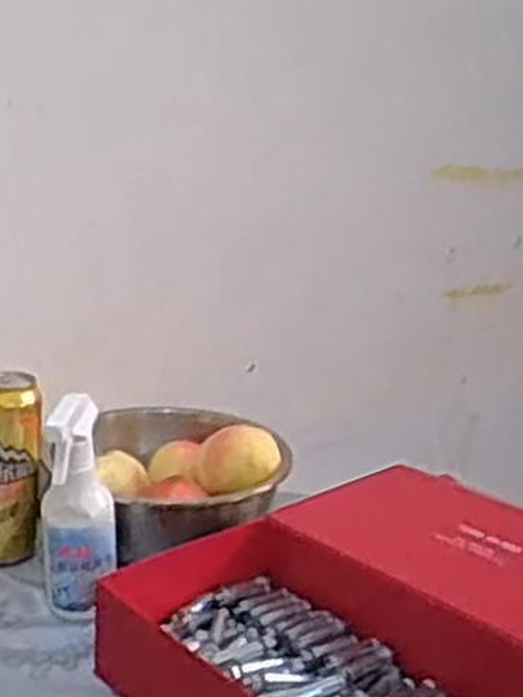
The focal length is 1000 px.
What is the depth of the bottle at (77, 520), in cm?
80.1
